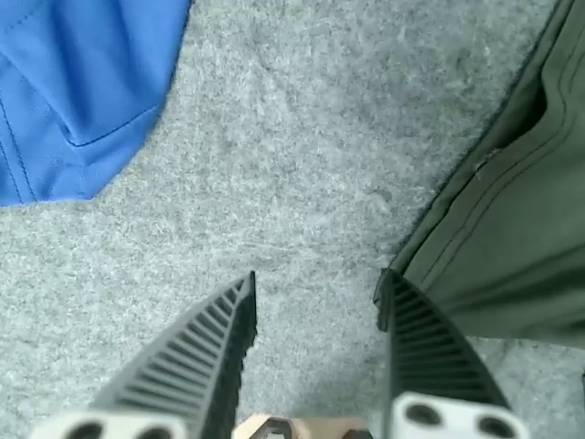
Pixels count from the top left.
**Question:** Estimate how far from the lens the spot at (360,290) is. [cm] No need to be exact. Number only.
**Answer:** 22

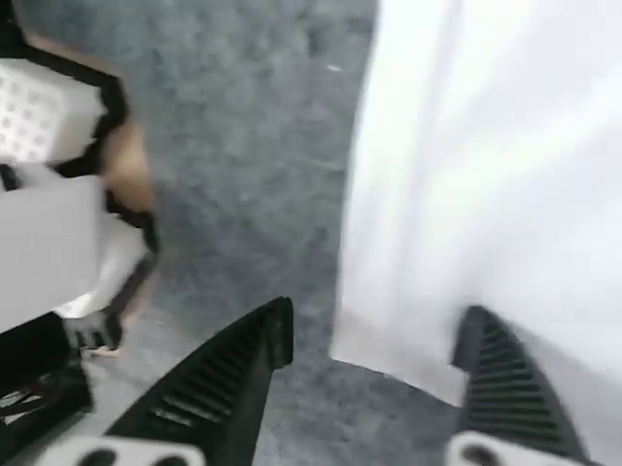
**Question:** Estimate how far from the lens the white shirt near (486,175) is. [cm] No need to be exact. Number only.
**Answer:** 11

